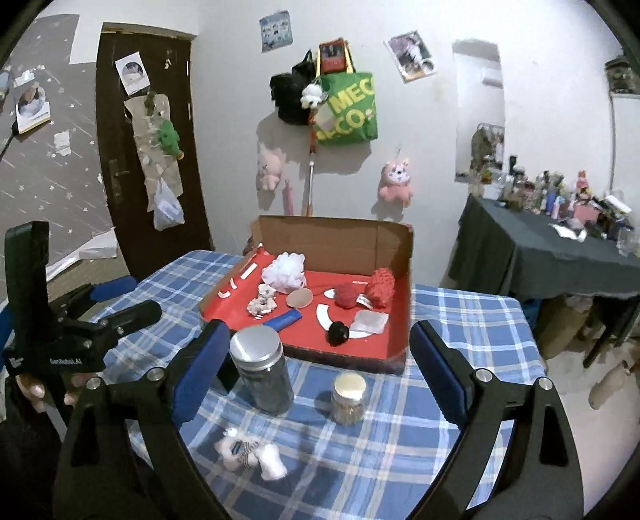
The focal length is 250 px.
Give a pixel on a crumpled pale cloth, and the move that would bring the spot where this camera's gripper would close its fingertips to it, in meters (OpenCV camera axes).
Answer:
(262, 303), offset (-0.111, 0.059, 0.347)

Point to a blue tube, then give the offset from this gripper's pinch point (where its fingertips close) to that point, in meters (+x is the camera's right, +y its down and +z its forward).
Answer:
(285, 320), offset (-0.059, 0.080, 0.299)

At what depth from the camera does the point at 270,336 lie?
0.837 ft

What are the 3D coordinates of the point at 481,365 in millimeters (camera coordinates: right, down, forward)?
(268, 180, 309)

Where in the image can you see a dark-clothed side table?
(560, 256)

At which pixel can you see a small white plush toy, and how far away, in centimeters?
(250,450), 22.0 centimeters

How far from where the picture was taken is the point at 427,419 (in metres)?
0.250

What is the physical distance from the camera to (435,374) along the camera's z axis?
0.267ft

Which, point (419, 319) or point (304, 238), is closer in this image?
point (419, 319)

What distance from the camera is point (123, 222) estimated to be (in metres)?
1.096

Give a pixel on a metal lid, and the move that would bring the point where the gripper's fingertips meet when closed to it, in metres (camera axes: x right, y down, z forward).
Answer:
(256, 345), offset (-0.066, 0.059, 0.115)

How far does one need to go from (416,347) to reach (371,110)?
3.876 ft

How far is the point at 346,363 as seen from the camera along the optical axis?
34.0 cm

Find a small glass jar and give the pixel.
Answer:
(349,396)

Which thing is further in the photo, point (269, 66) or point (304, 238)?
point (269, 66)

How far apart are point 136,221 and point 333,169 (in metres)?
1.242

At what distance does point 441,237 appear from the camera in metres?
1.349

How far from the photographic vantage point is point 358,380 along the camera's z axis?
249 mm

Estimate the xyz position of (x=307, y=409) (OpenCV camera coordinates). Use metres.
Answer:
(-0.015, 0.209, 0.289)

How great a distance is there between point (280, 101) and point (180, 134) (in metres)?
0.846

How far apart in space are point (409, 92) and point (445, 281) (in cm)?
117.6

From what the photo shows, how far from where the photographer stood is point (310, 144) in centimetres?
134.7

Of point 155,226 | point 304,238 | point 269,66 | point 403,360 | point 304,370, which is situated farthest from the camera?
point 155,226
